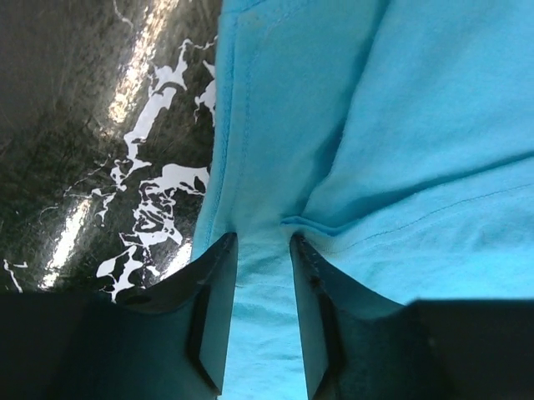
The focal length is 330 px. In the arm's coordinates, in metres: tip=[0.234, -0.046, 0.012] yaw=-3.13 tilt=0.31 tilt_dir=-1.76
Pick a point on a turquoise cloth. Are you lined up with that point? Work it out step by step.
Turquoise cloth: at (375, 132)
Spot straight below the gripper: (263, 238)
Offset right in the image: about 0.042 m
Offset up in the image: about 0.054 m
Image right, in the arm's axes = (cos(yaw), sin(yaw)) = (cos(-3.13), sin(-3.13)) = (-1.000, -0.012)
Image up, in the arm's axes = (-sin(yaw), cos(yaw)) = (0.012, -1.000)
Move = offset right * image right + offset up * image up = 0.042 * (-1.000, -0.012) + 0.054 * (0.012, -1.000) = (-0.041, -0.055) m
Target = tip + move = (0.234, -0.046) + (-0.041, -0.055) = (0.193, -0.101) m
Length of the move = sqrt((-0.041)^2 + (-0.055)^2) = 0.069 m
Lined up (within 0.02 m)? 0.069 >= 0.02, so no
